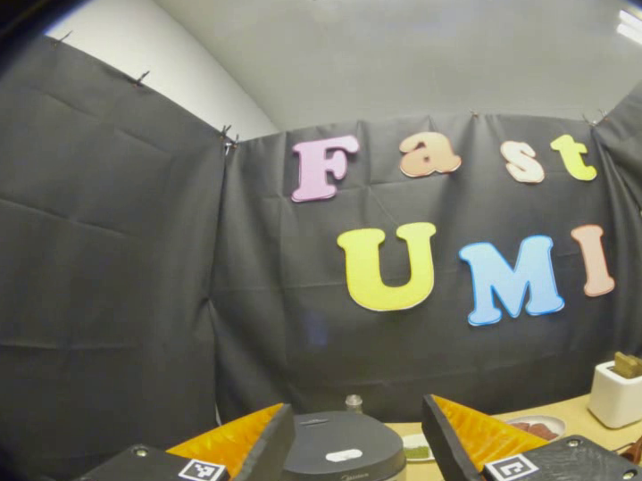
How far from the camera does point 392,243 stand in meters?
1.014

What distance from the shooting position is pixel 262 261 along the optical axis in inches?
44.86

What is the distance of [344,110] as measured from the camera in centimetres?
292.2

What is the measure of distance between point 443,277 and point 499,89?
255.5 cm

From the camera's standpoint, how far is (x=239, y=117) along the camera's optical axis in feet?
8.209

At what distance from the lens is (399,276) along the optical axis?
0.963 m

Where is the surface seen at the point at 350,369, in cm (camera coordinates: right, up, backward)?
(9.3, -51.0, -89.1)

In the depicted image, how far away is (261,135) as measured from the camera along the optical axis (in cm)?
294.9

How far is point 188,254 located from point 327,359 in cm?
72.2

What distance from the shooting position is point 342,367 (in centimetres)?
90.2

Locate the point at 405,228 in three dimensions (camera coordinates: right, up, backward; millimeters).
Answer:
(309, 54, -1007)

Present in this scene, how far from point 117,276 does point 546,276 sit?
58.69 inches

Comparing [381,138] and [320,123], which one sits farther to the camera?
[320,123]

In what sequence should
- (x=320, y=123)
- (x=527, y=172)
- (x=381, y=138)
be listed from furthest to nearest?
1. (x=320, y=123)
2. (x=381, y=138)
3. (x=527, y=172)

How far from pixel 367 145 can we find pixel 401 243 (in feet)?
1.857

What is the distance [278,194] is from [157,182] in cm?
53.7

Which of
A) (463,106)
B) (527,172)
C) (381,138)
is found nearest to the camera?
(527,172)

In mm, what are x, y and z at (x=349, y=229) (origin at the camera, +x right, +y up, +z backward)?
(108, 47, -1083)

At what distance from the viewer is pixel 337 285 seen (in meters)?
1.012

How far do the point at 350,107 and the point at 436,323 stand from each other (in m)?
2.847

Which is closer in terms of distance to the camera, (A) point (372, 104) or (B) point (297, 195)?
(B) point (297, 195)

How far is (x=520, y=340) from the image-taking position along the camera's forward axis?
0.743m
